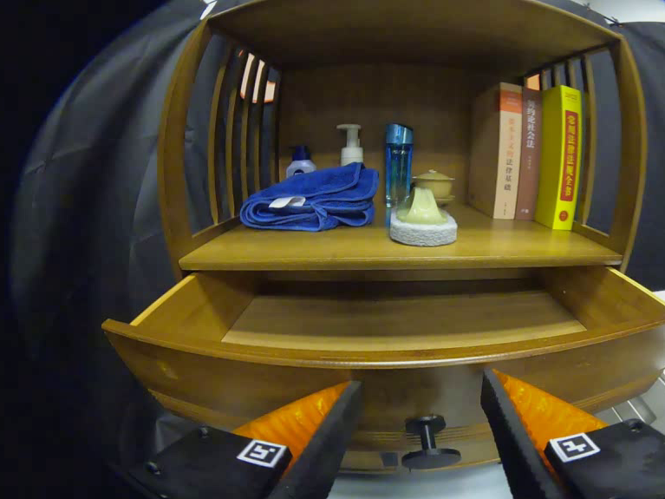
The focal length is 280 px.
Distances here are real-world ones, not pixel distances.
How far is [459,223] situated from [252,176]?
1.242 feet

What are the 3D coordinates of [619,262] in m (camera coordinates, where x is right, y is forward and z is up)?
(0.344, 0.214, -0.011)

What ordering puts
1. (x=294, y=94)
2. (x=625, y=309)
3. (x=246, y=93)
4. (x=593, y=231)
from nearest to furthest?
(x=625, y=309)
(x=593, y=231)
(x=246, y=93)
(x=294, y=94)

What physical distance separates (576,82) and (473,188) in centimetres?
33.7

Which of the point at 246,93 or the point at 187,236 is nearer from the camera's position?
the point at 187,236

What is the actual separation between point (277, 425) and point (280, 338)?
26.6 centimetres

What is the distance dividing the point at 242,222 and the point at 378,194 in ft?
0.952

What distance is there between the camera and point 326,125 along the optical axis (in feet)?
1.857

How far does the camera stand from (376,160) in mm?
576

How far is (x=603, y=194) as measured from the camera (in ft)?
1.965

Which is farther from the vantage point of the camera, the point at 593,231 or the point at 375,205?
the point at 375,205

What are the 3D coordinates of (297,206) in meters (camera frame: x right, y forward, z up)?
(-0.049, 0.379, 0.066)

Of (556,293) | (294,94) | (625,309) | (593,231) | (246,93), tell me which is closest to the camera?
(625,309)

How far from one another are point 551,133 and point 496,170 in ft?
0.407

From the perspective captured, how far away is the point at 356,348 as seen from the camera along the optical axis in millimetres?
318

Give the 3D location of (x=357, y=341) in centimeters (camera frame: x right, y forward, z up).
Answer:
(2.6, 32.9, -12.8)

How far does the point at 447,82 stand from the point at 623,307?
597 mm

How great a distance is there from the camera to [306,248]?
1.020 ft

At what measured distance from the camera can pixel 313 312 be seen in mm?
398

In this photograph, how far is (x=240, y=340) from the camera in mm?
351

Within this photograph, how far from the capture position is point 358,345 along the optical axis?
32.2 cm

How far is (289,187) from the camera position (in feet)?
1.349

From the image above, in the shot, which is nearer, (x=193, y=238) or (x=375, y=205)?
(x=193, y=238)
